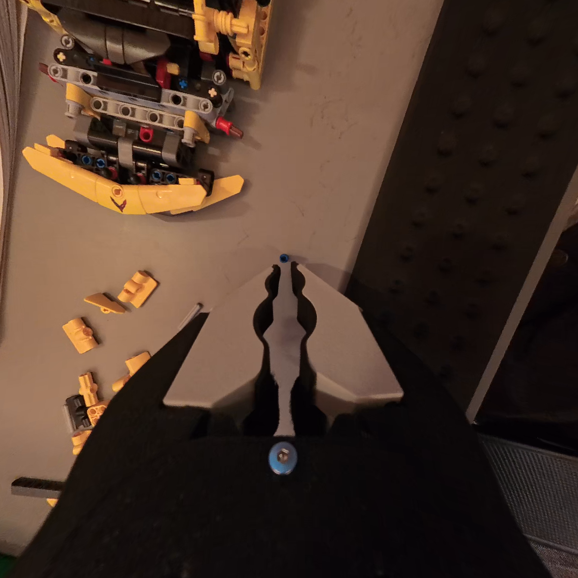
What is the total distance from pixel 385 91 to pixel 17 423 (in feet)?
1.181

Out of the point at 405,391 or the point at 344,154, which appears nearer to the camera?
the point at 405,391

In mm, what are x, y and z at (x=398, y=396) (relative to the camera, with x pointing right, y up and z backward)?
(30, -29, -66)

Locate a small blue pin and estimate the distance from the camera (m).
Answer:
(283, 258), 0.160 m

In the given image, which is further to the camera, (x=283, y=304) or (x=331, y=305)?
(x=283, y=304)

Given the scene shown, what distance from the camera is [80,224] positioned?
167 millimetres

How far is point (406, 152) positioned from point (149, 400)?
17.9 cm

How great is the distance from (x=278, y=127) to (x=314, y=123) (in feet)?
0.076

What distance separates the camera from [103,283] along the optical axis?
0.568 feet

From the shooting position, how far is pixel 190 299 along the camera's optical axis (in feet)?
0.577

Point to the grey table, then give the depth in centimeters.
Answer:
[312,156], 16.1 centimeters

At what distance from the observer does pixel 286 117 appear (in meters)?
0.158

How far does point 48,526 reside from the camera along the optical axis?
0.144ft

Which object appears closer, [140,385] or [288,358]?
[140,385]

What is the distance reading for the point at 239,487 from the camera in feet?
0.149

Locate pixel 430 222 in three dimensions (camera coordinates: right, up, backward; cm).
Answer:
(8.6, 4.0, -14.8)

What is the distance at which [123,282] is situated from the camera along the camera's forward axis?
0.173 meters

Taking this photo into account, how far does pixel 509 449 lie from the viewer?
8.41 inches

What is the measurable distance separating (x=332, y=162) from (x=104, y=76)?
132 mm
